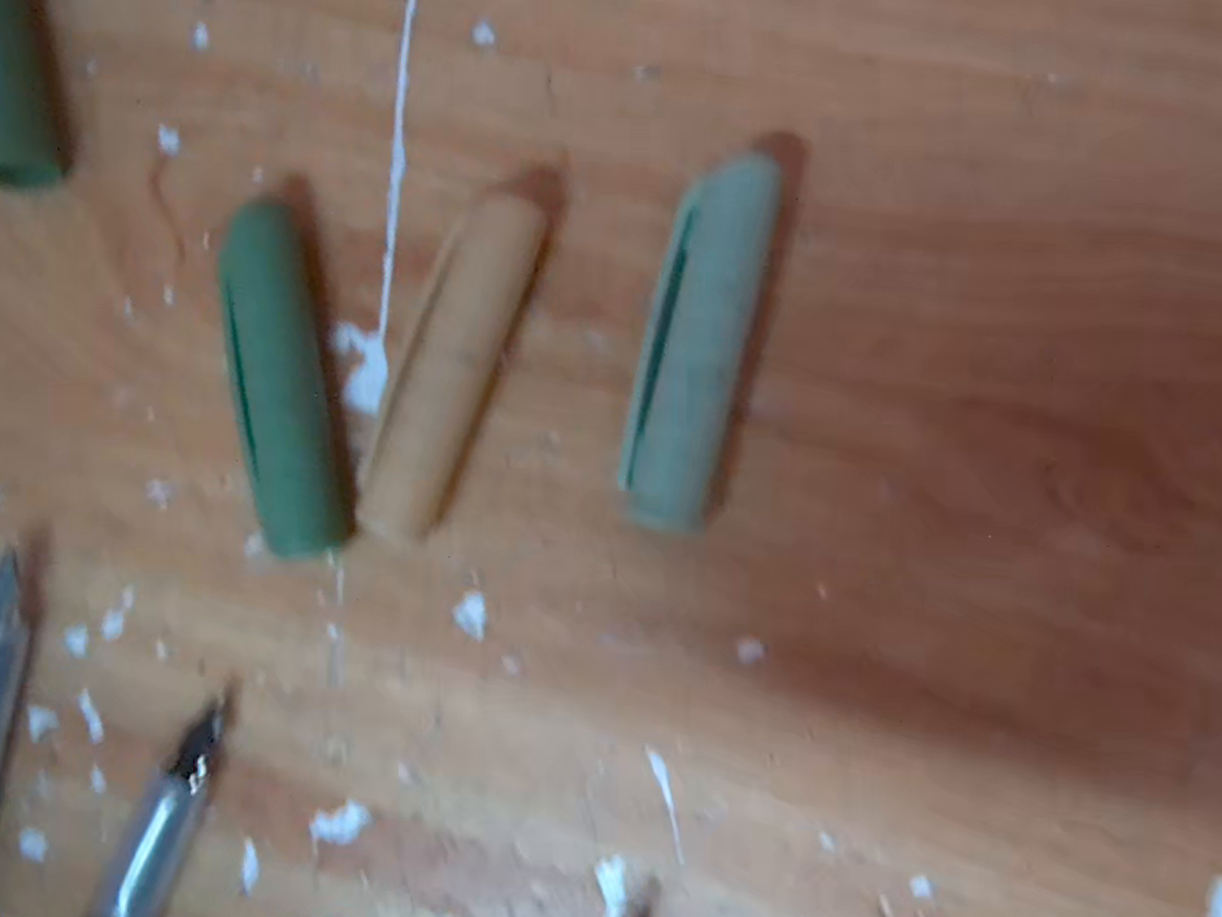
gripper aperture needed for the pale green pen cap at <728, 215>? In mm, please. 18
